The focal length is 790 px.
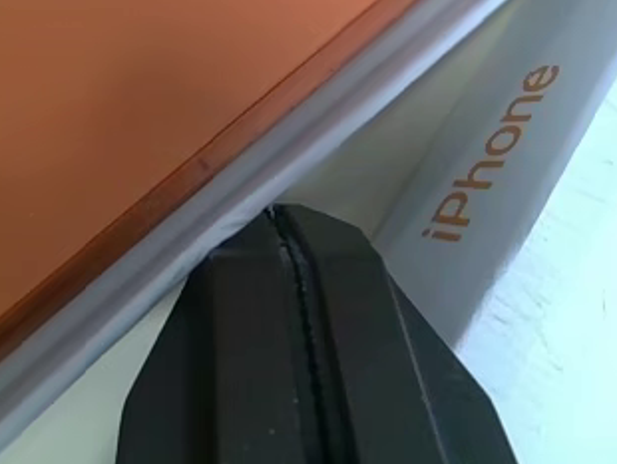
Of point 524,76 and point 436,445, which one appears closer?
point 436,445

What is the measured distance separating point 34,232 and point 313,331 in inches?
1.11

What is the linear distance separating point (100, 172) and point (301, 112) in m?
0.023

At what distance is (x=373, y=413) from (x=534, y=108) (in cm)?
6.0

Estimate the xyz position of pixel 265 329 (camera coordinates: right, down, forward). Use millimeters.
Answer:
(-4, 8, 69)

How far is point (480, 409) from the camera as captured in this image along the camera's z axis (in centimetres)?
6.9

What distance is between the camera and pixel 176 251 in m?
0.080

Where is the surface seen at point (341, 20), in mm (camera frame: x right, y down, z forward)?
(4, -23, 87)

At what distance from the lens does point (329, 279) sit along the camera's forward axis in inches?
2.90

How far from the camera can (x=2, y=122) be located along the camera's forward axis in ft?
0.231

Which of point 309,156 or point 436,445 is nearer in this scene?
point 436,445

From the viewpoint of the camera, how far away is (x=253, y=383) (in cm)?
6.4

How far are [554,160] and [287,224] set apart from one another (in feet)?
0.128

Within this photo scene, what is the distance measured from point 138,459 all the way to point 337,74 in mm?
47

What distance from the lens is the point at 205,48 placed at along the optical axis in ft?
0.262

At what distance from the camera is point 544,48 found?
11.3cm

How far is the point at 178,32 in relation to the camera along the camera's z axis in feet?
0.256

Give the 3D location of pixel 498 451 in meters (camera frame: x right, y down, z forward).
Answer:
(0.015, 0.017, 0.066)

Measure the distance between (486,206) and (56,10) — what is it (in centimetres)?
5.9

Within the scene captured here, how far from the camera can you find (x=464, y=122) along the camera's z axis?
113mm
